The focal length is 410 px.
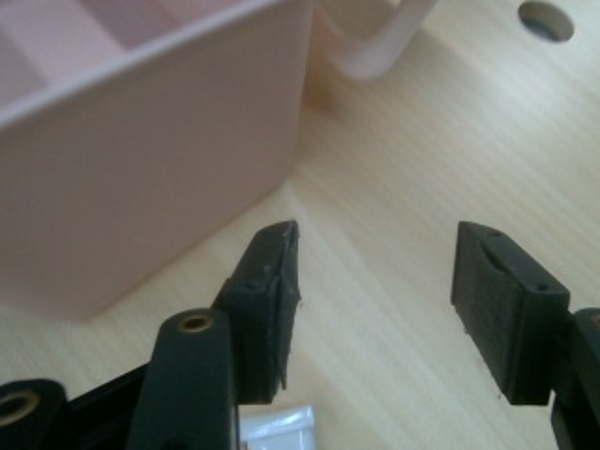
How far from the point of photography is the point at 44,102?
105 mm

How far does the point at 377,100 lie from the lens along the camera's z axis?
270mm

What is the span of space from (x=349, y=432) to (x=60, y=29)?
295 millimetres

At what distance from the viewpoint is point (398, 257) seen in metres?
0.225

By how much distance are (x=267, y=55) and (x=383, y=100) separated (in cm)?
14.6

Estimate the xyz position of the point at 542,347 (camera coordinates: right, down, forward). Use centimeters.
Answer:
(4.3, 2.2, 6.8)

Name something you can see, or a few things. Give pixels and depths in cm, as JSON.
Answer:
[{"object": "box", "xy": [111, 188], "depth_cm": 14.3}]

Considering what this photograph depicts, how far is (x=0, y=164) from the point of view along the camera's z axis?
110 mm

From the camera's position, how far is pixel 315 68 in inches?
10.88

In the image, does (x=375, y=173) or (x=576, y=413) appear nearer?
(x=576, y=413)

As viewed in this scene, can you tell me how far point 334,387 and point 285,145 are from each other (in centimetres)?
12.1

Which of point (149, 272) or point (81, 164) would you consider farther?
point (149, 272)

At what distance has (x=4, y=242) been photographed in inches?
5.15

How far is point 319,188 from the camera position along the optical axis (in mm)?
239

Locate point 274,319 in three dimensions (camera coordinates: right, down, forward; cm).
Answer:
(-0.4, 1.7, 7.6)

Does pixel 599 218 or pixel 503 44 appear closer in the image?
pixel 599 218

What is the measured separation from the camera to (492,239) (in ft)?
0.283

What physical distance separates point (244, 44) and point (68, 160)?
6.3cm
